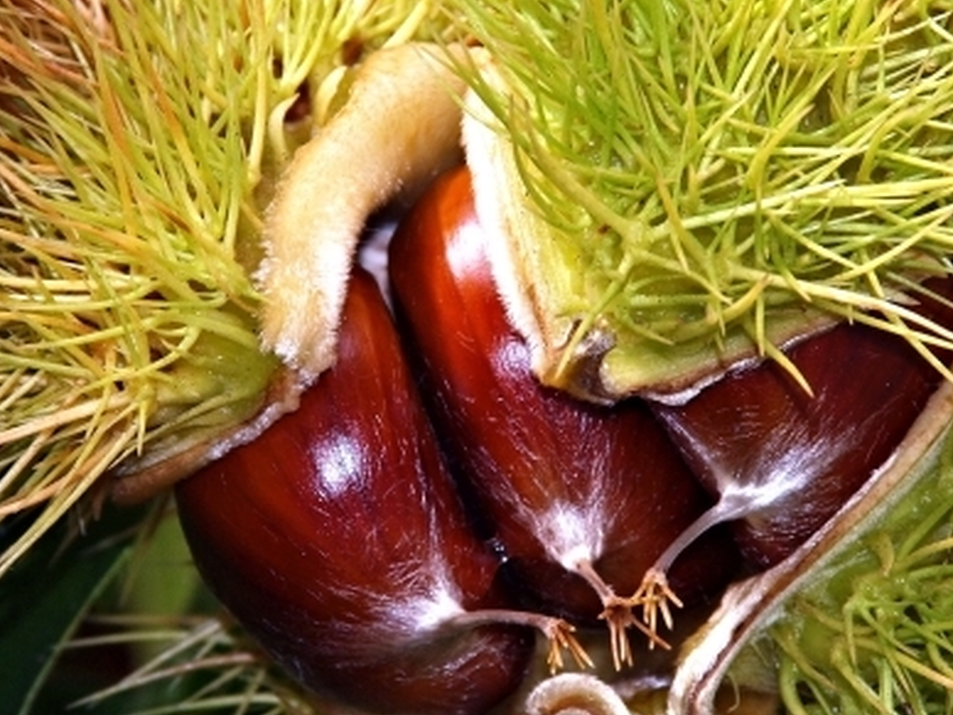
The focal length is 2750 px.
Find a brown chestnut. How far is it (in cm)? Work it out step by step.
Location: (544, 441)
Opposite edges: (401, 224), (666, 617)
Apparent span = sqrt((666 - 401)^2 + (617 - 224)^2) = 474 px
Actual span ≈ 2.9 cm
Depth = focal length * actual span / apparent span = 2750 * 2.9 / 474 = 16.8 cm
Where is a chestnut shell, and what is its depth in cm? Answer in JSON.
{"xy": [359, 541], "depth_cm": 17.0}
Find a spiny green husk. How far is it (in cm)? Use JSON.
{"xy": [777, 45], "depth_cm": 16.0}
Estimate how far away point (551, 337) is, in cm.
16.6
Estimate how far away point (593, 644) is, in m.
0.18
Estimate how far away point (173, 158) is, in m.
0.17
